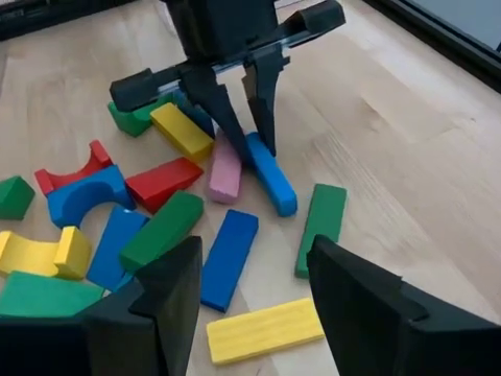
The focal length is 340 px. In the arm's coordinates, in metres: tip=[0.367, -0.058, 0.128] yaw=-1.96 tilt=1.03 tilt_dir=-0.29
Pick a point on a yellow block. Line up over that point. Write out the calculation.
Yellow block: pixel (249, 334)
Where the gripper would land: (279, 341)
Error right in the picture ~ -0.017 m
Error up in the picture ~ 0.004 m
Picture right, in the arm's axes = (cos(yaw), sin(yaw)) = (cos(-1.96), sin(-1.96)) = (-0.379, -0.925)
Picture up, in the arm's axes = (-sin(yaw), cos(yaw)) = (0.925, -0.379)
Move = error right * picture right + error up * picture up = -0.017 * (-0.379, -0.925) + 0.004 * (0.925, -0.379) = (0.010, 0.014) m
Goal = tip + move = (0.367, -0.058) + (0.010, 0.014) = (0.377, -0.044) m
Length of the move = sqrt(0.010**2 + 0.014**2) = 0.017 m
Lined up already (within 0.02 m)? 0.017 < 0.02, so yes
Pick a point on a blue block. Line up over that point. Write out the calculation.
Blue block: pixel (229, 254)
Where the gripper would land: (279, 341)
Error right in the picture ~ -0.030 m
Error up in the picture ~ 0.059 m
Picture right, in the arm's axes = (cos(yaw), sin(yaw)) = (cos(-1.96), sin(-1.96)) = (-0.379, -0.925)
Picture up, in the arm's axes = (-sin(yaw), cos(yaw)) = (0.925, -0.379)
Move = error right * picture right + error up * picture up = -0.030 * (-0.379, -0.925) + 0.059 * (0.925, -0.379) = (0.066, 0.005) m
Goal = tip + move = (0.367, -0.058) + (0.066, 0.005) = (0.433, -0.053) m
Length of the move = sqrt(0.066**2 + 0.005**2) = 0.066 m
Lined up already (within 0.02 m)? 0.066 >= 0.02, so no
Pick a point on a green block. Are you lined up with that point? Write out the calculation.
Green block: pixel (328, 198)
Where the gripper would land: (279, 341)
Error right in the picture ~ 0.046 m
Error up in the picture ~ 0.099 m
Picture right, in the arm's axes = (cos(yaw), sin(yaw)) = (cos(-1.96), sin(-1.96)) = (-0.379, -0.925)
Picture up, in the arm's axes = (-sin(yaw), cos(yaw)) = (0.925, -0.379)
Move = error right * picture right + error up * picture up = 0.046 * (-0.379, -0.925) + 0.099 * (0.925, -0.379) = (0.074, -0.080) m
Goal = tip + move = (0.367, -0.058) + (0.074, -0.080) = (0.441, -0.138) m
Length of the move = sqrt(0.074**2 + (-0.080)**2) = 0.109 m
Lined up (within 0.02 m)? 0.109 >= 0.02, so no
